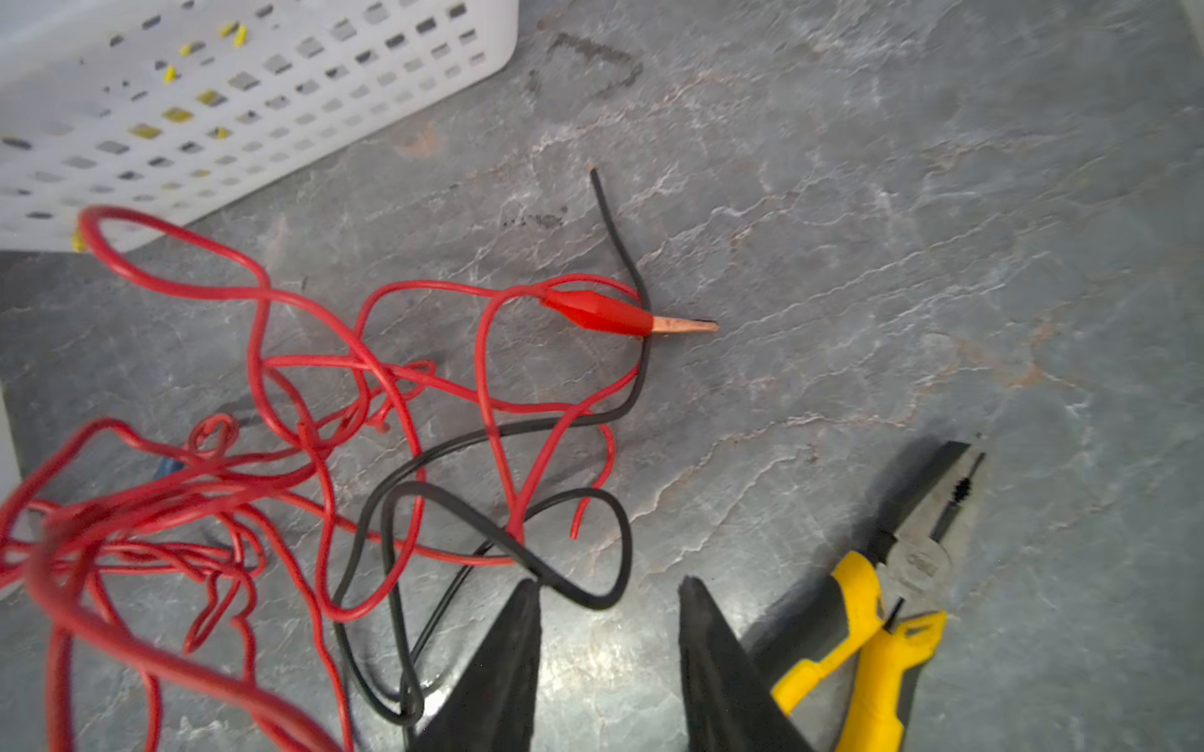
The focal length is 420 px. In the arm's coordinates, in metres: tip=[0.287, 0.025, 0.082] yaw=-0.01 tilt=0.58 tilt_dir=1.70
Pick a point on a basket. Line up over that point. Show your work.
Basket: pixel (165, 105)
Spot straight below the gripper: (621, 520)
Error right in the picture ≈ -0.119 m
Error up in the picture ≈ 0.118 m
Picture right, in the arm's axes = (cos(yaw), sin(yaw)) = (cos(-0.01), sin(-0.01)) = (1.000, -0.010)
Picture up, in the arm's axes = (-sin(yaw), cos(yaw)) = (0.010, 1.000)
Move = error right × picture right + error up × picture up = -0.119 × (1.000, -0.010) + 0.118 × (0.010, 1.000) = (-0.118, 0.119) m
Goal = tip + move = (0.287, 0.025) + (-0.118, 0.119) = (0.169, 0.144) m
Distance to move = √((-0.118)² + 0.119²) = 0.168 m
Already lined up (within 0.02 m)? 0.168 ≥ 0.02, so no
